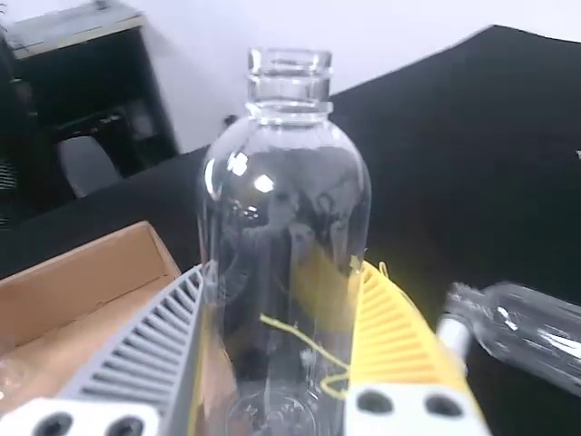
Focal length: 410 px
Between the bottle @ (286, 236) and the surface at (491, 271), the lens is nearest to the bottle @ (286, 236).
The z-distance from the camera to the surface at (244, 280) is 10 cm.
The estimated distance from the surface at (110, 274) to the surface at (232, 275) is 29 cm.
